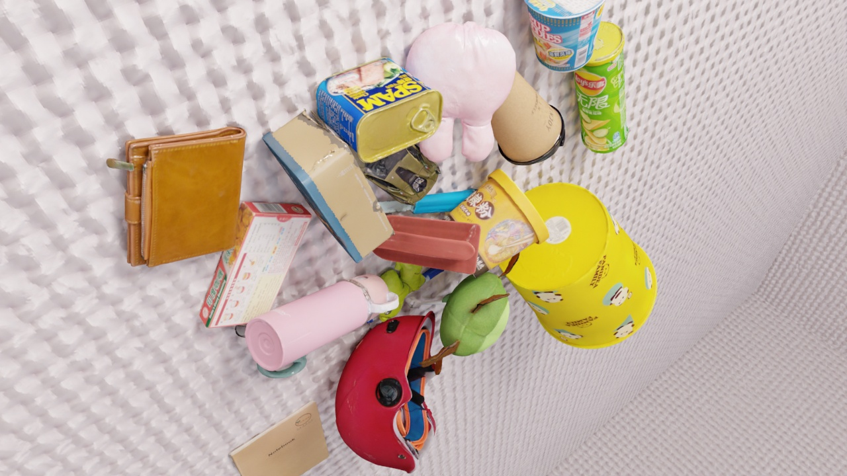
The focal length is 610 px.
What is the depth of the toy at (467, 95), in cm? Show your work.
Edges: (472, 21), (472, 161)
Real size across the view ≈ 15.5 cm
Size in the image = 161 − 21 = 140 px
Distance from the camera = focal length × real size ÷ size in the image = 610 × 15.5 ÷ 140 = 67.5 cm
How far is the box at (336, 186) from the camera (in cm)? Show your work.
Edges: (289, 121), (379, 246)
Real size across the view ≈ 16.0 cm
Size in the image = √((379 − 289)² + (246 − 121)²) = 154 px
Distance from the camera = focal length × real size ÷ size in the image = 610 × 16.0 ÷ 154 = 63.4 cm
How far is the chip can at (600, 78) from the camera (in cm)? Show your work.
Edges: (601, 22), (606, 153)
Real size across the view ≈ 19.0 cm
Size in the image = √((606 − 601)² + (153 − 22)²) = 131 px
Distance from the camera = focal length × real size ÷ size in the image = 610 × 19.0 ÷ 131 = 88.5 cm
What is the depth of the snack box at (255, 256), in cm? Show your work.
Edges: (279, 203), (230, 326)
Real size across the view ≈ 14.7 cm
Size in the image = √((279 − 230)² + (326 − 203)²) = 132 px
Distance from the camera = focal length × real size ÷ size in the image = 610 × 14.7 ÷ 132 = 67.9 cm
